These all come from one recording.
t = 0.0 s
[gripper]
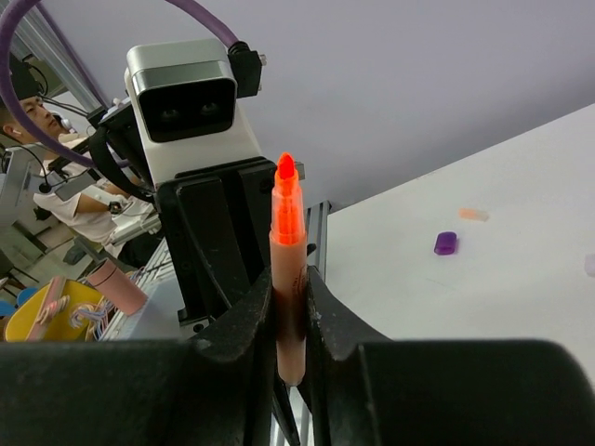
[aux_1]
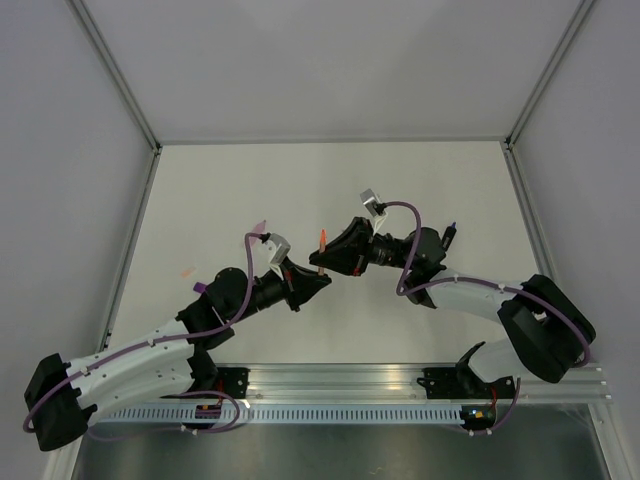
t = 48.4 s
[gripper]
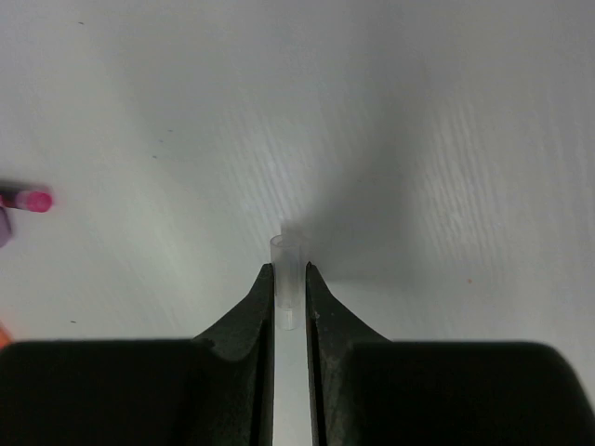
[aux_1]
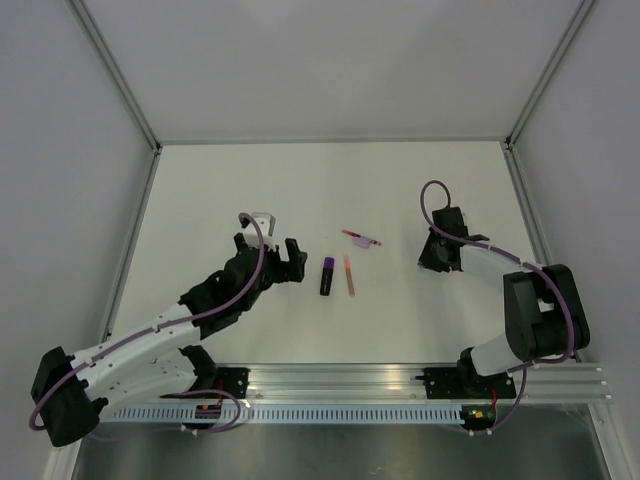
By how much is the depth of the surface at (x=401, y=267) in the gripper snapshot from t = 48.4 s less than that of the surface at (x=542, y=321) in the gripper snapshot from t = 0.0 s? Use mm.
213
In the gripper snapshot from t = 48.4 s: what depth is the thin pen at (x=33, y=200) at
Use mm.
163
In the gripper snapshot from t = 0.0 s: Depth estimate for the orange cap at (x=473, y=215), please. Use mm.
520
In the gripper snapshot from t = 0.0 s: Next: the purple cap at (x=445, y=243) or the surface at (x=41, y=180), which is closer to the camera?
purple cap at (x=445, y=243)
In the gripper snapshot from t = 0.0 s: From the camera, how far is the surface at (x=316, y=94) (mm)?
661
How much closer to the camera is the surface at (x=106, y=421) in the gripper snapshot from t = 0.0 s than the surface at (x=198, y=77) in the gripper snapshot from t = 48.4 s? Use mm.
102
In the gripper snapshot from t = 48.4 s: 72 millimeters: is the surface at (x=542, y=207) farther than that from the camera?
Yes
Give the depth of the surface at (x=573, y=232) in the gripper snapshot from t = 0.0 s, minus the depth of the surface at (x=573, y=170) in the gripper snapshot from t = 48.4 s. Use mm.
296
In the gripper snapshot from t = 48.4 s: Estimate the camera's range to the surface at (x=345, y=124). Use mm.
126
